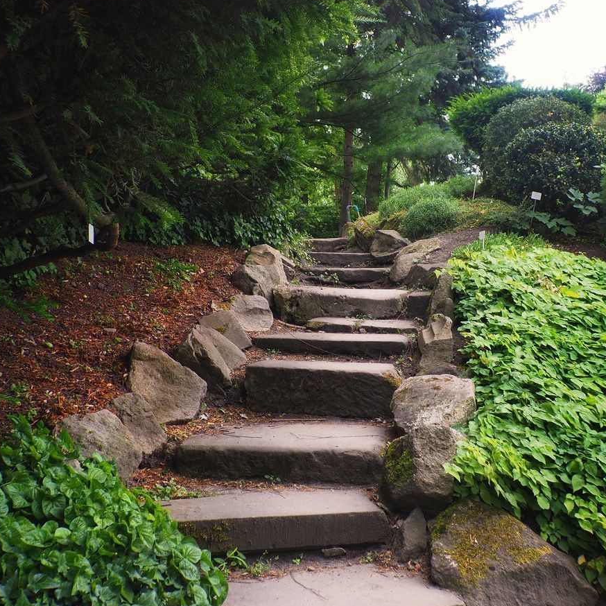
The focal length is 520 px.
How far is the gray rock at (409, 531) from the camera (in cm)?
273.4
